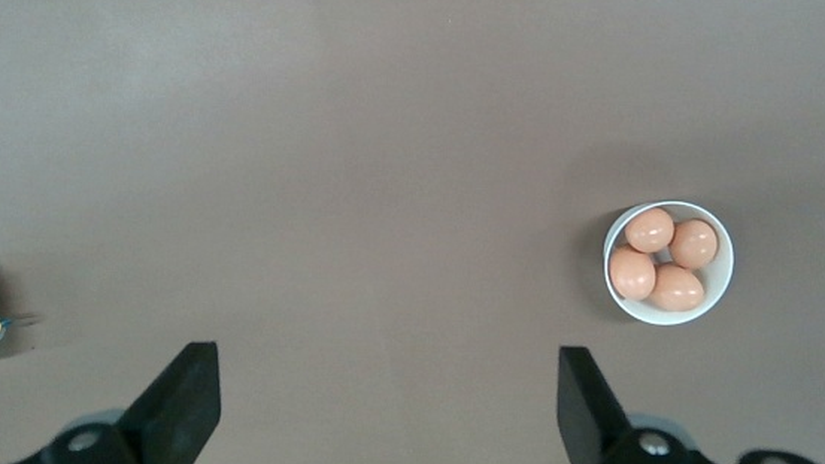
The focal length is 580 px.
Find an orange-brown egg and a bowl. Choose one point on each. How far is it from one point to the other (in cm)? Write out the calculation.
Orange-brown egg: at (678, 288), depth: about 51.4 cm
Bowl: at (715, 273), depth: about 53.4 cm
Gap in the image plane: about 4.4 cm
Depth gap = 53.4 - 51.4 = 2.0 cm
Straight-line distance = sqrt(gap in the image plane^2 + depth gap^2) = sqrt(4.4^2 + 2.0^2) = 4.8 cm
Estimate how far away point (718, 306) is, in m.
0.576
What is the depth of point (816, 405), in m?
0.588
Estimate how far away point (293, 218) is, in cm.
57.5
